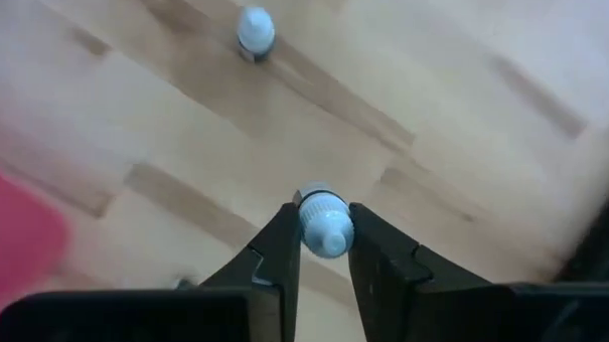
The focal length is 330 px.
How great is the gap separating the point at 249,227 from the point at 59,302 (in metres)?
0.172

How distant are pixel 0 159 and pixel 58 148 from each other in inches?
1.19

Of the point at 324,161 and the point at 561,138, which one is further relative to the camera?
the point at 561,138

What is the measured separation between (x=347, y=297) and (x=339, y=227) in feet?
0.479

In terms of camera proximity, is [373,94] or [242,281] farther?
[373,94]

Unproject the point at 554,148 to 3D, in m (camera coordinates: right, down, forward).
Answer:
(0.176, -0.016, 0.232)

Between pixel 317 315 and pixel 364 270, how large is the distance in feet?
0.499

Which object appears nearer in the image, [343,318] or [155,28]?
[155,28]

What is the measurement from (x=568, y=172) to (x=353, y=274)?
0.226m

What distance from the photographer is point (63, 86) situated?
0.585 feet

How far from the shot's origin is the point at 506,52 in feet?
0.715

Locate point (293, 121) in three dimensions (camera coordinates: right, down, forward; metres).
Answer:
(-0.007, -0.031, 0.201)

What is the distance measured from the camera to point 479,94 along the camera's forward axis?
21.8cm

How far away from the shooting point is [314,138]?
0.204 meters

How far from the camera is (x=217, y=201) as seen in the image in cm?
20.0

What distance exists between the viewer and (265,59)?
19.4 centimetres

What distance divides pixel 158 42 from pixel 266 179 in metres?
0.100

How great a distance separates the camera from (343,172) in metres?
0.210

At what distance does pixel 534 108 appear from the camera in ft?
0.740

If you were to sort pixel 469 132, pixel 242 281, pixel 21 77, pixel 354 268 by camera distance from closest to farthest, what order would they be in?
pixel 242 281 < pixel 354 268 < pixel 21 77 < pixel 469 132

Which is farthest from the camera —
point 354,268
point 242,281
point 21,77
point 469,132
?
point 469,132

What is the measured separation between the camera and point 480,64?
0.216m

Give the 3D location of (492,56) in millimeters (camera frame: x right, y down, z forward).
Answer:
(125, -76, 217)
